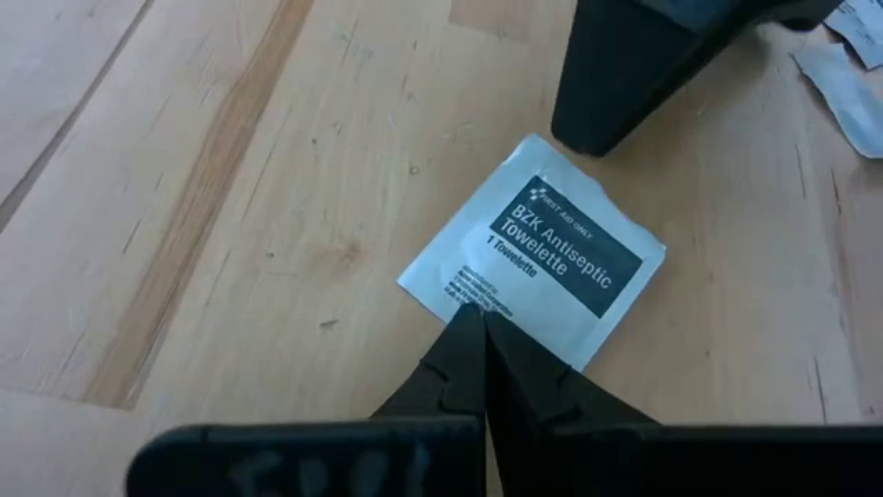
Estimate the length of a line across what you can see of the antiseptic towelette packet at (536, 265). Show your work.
Actual size ≈ 4.9 cm
Endpoints: (463, 206), (613, 328)
Size in pixels = √((613 - 463)² + (328 - 206)²) = 193 px
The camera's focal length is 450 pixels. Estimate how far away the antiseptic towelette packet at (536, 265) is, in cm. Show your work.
Distance = focal length · actual size / size in pixels = 450 · 4.9 / 193 = 11.4 cm
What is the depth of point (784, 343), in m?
0.13
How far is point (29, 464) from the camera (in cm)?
8.6
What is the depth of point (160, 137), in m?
0.11
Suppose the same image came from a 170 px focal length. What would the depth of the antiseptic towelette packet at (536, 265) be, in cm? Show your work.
Distance = focal length · actual size / size in pixels = 170 · 4.9 / 193 = 4.3 cm
